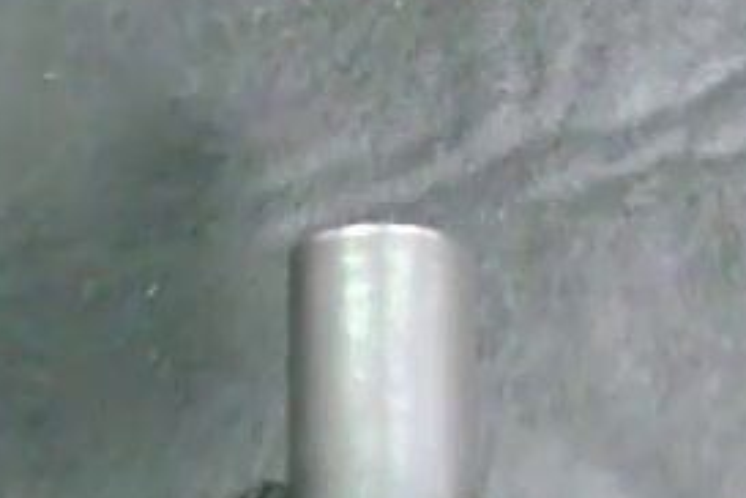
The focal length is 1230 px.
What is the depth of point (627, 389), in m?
0.170
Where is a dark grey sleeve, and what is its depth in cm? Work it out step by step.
Pixel: (381, 398)
Endpoints: (288, 413), (474, 413)
Span in the image = 474 - 288 = 186 px
Real span ≈ 1.9 cm
Depth = focal length × real span / span in the image = 1230 × 1.9 / 186 = 12.6 cm
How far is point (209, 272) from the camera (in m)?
0.169
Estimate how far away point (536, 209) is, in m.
0.168
